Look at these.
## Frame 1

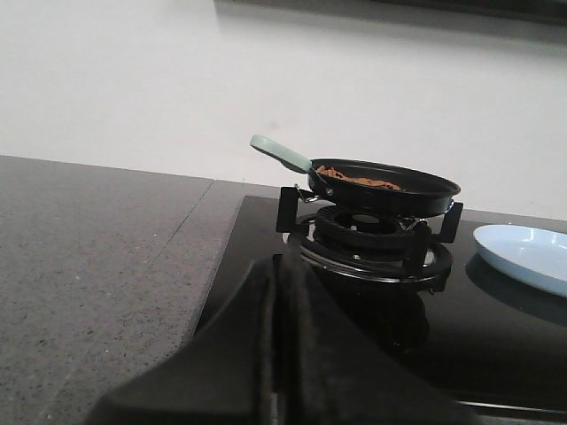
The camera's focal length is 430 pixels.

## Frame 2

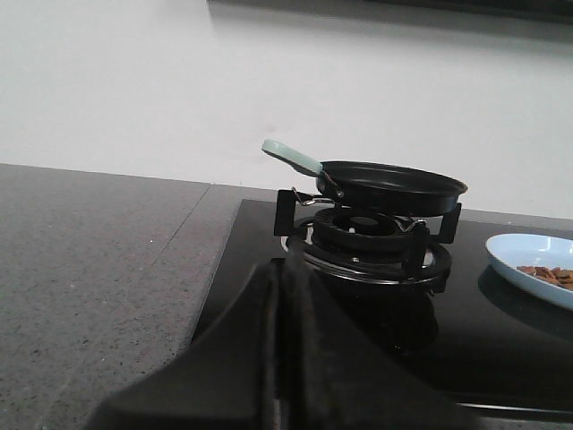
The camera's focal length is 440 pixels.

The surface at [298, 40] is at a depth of 68.7 cm.
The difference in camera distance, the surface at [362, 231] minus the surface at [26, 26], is -21.1 cm.
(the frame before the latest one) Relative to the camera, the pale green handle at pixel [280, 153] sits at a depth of 38.4 cm.
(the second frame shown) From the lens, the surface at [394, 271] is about 41.2 cm away.
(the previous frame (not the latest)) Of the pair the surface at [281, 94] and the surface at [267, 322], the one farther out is the surface at [281, 94].
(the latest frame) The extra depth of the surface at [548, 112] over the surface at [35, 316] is 41.0 cm.
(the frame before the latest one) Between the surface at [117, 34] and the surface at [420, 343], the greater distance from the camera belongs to the surface at [117, 34].
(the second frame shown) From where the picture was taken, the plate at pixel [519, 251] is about 50.9 cm away.
